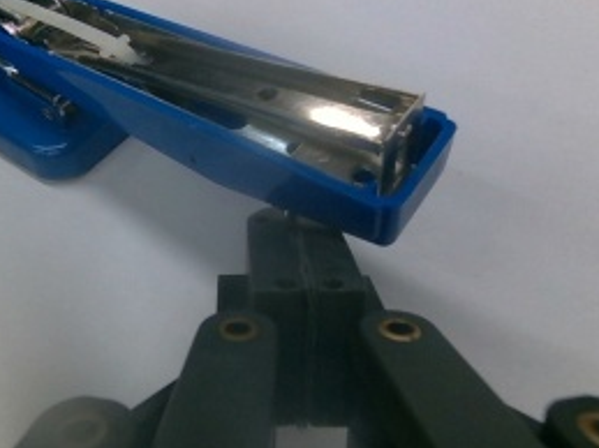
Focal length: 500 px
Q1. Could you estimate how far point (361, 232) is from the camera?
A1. 0.08 m.

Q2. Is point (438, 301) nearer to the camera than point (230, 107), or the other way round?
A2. Point (230, 107).

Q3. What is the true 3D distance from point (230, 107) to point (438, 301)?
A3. 0.07 m.

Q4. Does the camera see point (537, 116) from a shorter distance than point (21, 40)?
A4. No.

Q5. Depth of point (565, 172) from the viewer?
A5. 0.15 m.

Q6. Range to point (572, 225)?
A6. 0.14 m.

